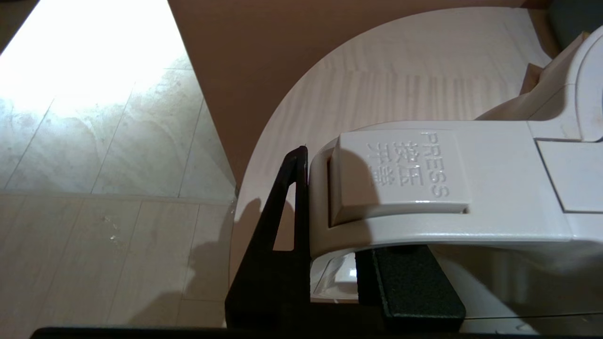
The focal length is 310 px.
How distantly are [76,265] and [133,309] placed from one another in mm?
259

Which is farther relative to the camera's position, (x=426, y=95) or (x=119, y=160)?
(x=119, y=160)

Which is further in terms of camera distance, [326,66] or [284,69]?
[284,69]

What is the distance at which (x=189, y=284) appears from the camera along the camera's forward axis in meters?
0.98

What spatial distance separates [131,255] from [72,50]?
109.2 centimetres

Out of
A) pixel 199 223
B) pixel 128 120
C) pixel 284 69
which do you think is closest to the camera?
pixel 284 69

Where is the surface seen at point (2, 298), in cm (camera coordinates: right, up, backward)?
(-95.1, -39.6, -96.1)

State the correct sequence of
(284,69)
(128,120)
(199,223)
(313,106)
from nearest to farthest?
(313,106), (284,69), (199,223), (128,120)

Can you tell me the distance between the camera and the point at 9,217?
107.2 centimetres

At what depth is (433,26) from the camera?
378 mm

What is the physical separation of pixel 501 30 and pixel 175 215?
104.7 centimetres

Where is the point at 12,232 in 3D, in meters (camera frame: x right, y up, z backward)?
(-1.005, -0.207, -1.049)

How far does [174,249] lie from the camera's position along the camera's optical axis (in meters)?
1.03

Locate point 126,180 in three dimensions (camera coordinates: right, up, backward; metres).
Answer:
(-0.664, -0.028, -1.144)

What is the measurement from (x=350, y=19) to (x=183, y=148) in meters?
0.96

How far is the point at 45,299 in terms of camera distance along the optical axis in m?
0.96

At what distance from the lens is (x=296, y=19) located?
42.2 cm

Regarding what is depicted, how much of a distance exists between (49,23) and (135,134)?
878 mm

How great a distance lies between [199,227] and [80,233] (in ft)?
1.35

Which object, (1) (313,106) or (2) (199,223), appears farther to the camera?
(2) (199,223)

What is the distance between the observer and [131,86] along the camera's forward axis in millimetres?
1344

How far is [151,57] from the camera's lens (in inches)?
55.96

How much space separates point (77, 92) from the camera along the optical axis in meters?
1.33
